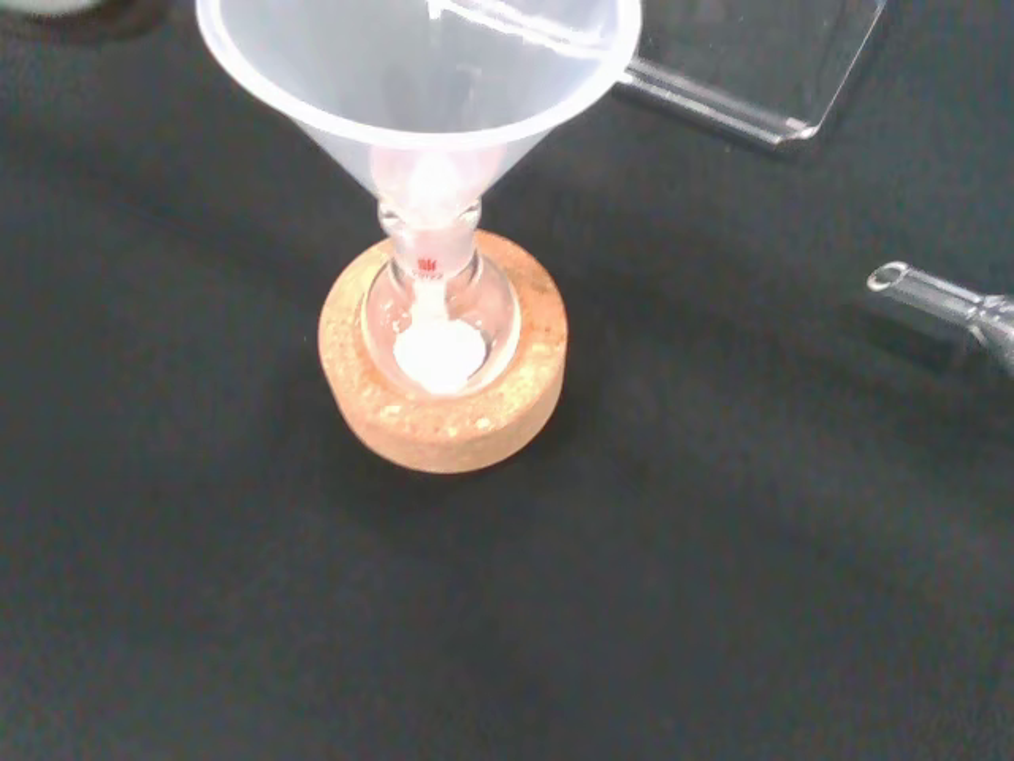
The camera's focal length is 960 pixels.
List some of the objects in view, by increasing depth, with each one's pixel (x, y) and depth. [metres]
1. glass round-bottom flask: [441, 319]; 0.291 m
2. white powder: [442, 355]; 0.297 m
3. clear glass tube: [989, 317]; 0.326 m
4. clear plastic tray: [772, 73]; 0.398 m

